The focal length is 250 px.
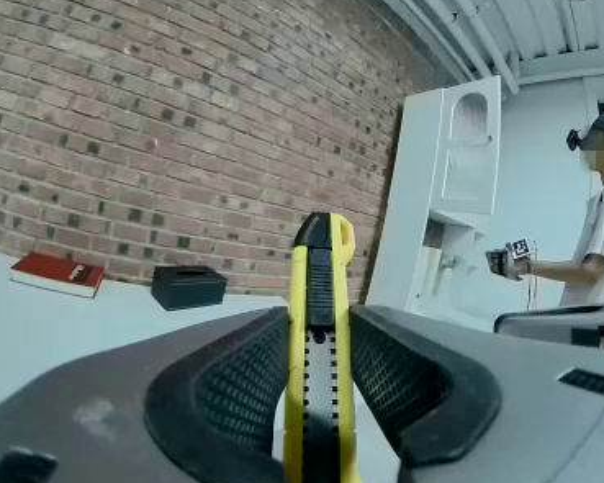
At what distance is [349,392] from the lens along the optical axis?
0.111m

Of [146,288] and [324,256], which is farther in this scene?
[146,288]

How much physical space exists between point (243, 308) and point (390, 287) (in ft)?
2.349

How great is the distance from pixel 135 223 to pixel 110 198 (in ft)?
0.362

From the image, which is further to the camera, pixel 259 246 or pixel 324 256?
pixel 259 246

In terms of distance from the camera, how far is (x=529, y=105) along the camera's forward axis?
1.355 metres

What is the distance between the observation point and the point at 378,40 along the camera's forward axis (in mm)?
1054

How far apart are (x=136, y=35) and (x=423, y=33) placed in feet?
5.672

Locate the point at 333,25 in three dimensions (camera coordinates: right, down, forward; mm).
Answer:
(145, -1021, 890)

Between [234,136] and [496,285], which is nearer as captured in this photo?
[234,136]

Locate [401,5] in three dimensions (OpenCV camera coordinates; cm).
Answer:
(62.5, -142.7, 102.2)

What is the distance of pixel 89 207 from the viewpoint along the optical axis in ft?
2.081

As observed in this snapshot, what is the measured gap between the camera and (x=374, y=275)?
4.212 ft

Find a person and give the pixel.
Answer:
[603,221]

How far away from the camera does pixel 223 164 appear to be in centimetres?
82.7

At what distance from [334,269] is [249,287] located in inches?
36.00

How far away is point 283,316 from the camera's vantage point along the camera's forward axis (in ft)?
0.367

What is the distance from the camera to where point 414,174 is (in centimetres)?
111.4
